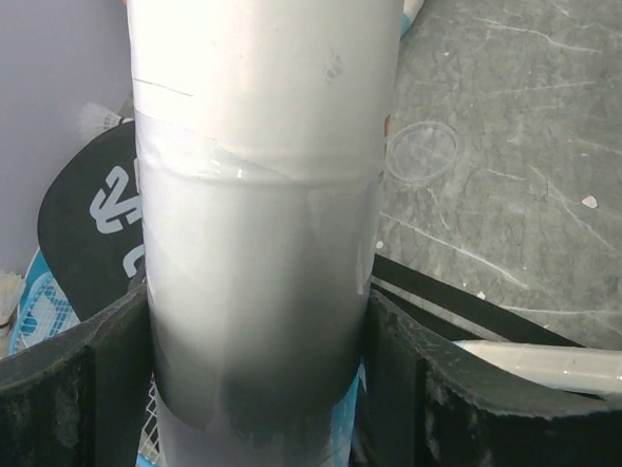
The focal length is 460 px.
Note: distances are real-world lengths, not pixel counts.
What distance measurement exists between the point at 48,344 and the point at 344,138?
2.91 inches

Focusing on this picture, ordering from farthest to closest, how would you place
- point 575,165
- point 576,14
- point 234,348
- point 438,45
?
1. point 438,45
2. point 576,14
3. point 575,165
4. point 234,348

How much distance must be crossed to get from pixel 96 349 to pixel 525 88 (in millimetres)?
436

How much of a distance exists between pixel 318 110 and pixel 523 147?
0.357 metres

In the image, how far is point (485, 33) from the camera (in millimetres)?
473

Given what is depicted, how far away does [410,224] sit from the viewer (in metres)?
0.402

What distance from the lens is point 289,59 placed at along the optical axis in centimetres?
8.5

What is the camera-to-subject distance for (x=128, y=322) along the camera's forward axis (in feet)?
0.354

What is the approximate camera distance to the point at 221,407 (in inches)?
4.37

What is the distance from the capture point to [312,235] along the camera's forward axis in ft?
0.320

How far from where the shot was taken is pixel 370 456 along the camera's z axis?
0.285 m

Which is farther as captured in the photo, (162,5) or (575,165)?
(575,165)

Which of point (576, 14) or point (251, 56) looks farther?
point (576, 14)

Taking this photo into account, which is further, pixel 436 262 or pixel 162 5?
pixel 436 262

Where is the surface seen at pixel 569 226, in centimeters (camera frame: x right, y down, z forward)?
(19.1, -0.5, 34.9)

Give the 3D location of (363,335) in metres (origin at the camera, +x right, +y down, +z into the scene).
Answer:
(0.015, 0.029, 0.131)

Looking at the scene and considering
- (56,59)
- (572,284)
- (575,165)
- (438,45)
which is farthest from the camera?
(56,59)

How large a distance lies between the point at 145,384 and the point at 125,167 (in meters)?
0.508

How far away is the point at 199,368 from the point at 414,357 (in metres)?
0.051

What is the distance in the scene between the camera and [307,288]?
0.336 feet

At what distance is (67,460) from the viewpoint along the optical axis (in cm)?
7.6

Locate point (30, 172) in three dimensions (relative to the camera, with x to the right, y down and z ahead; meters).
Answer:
(-0.382, -0.083, 0.593)
